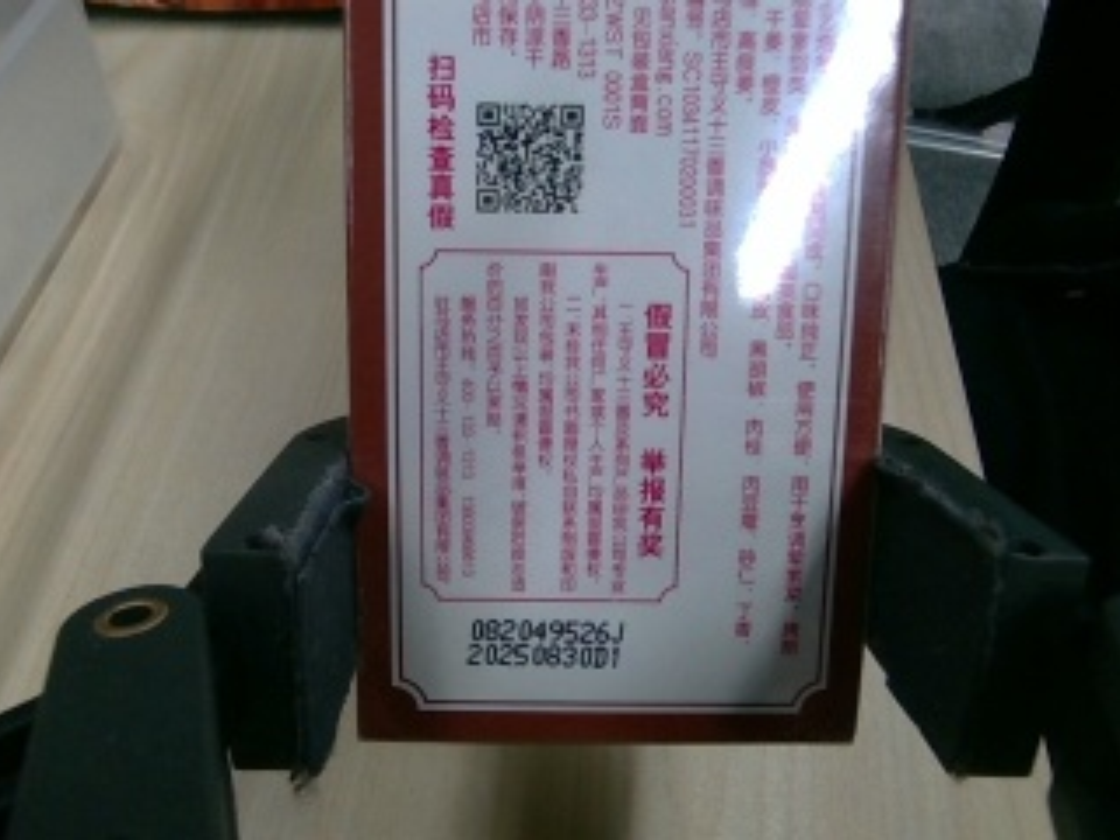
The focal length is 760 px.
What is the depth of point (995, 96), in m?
1.35
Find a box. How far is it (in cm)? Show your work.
Location: (624, 152)
Edge pixels: (355, 371), (880, 371)
Span in the image = 880 - 355 = 525 px
Real span ≈ 5.7 cm
Depth = focal length · real span / span in the image = 760 · 5.7 / 525 = 8.3 cm
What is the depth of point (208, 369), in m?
0.18
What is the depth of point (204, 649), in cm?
6.1
